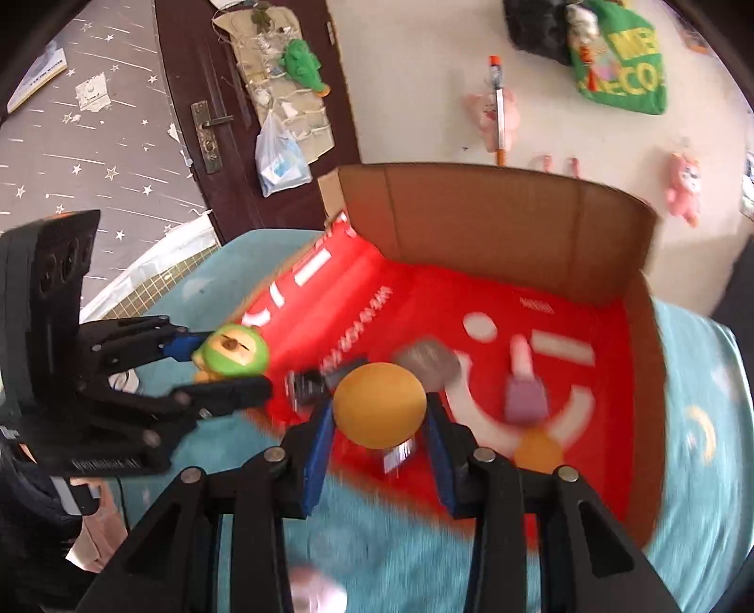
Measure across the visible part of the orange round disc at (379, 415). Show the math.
Actual size ≈ 3.5 cm
Edges: (379, 362), (379, 449)
Apparent size = 449 − 362 = 87 px
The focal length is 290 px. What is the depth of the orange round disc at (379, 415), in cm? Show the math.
Distance = focal length × actual size / apparent size = 290 × 3.5 / 87 = 11.7 cm
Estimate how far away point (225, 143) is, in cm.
71.0
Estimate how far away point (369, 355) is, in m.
0.270
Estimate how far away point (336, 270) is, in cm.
34.0
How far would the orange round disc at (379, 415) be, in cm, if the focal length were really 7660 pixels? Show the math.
Distance = focal length × actual size / apparent size = 7660 × 3.5 / 87 = 308.2 cm
